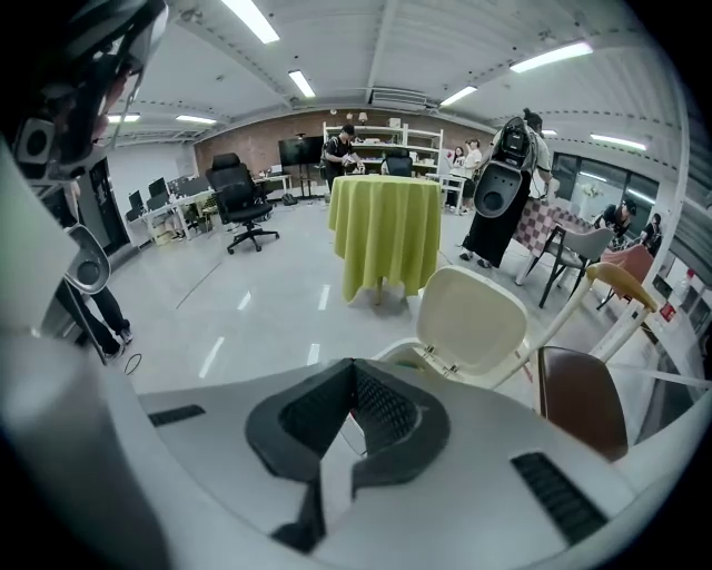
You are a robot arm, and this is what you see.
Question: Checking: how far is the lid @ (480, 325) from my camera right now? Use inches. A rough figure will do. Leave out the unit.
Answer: 9

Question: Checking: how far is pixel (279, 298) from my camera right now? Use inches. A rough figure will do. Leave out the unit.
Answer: 43

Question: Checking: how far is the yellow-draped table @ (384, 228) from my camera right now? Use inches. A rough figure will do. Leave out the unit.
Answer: 30

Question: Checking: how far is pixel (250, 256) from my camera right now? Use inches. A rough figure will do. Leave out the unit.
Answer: 64

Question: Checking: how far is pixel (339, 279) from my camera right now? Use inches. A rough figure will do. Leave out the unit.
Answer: 51

